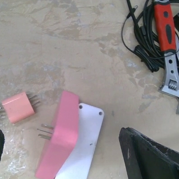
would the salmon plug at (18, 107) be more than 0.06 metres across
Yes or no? no
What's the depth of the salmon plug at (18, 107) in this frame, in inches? It's 12.4 inches away.
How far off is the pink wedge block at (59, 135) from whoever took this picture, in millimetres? I'd say 230 millimetres.
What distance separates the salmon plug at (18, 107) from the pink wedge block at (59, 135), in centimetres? 11.6 centimetres or so.
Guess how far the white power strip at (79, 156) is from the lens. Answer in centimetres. Around 31.5 centimetres.
